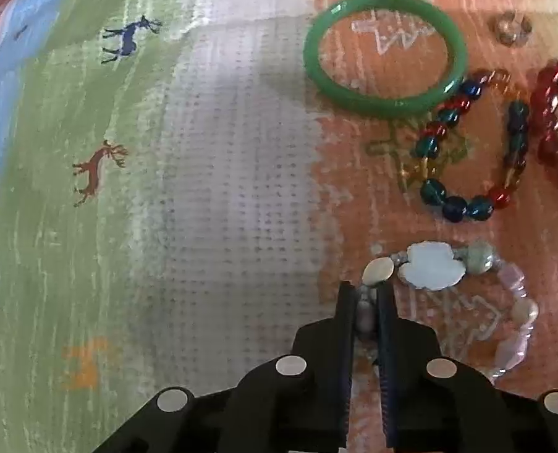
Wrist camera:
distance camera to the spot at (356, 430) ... 111 millimetres
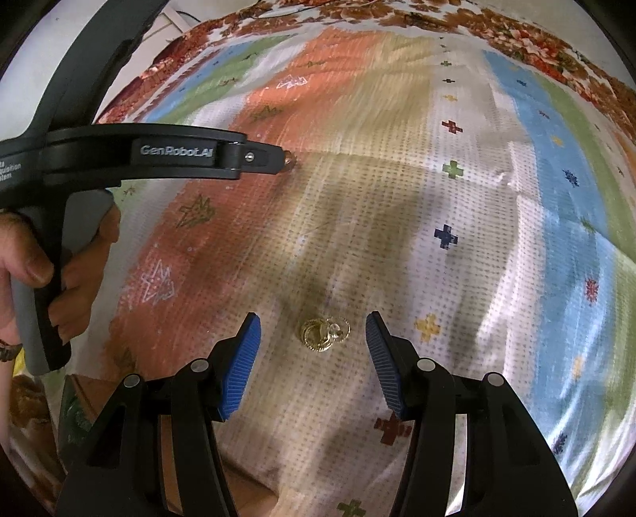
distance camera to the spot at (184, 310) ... 152 millimetres
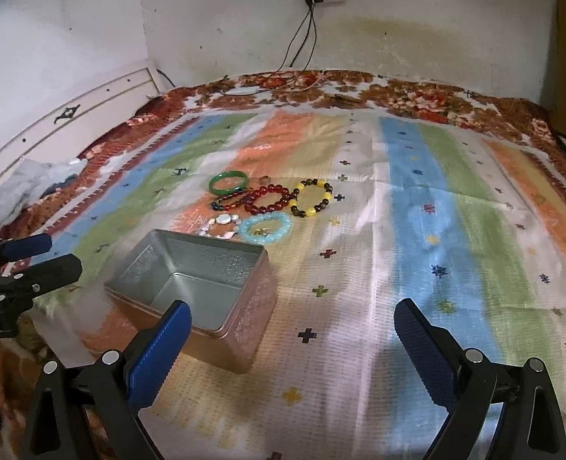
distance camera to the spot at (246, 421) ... 154 millimetres
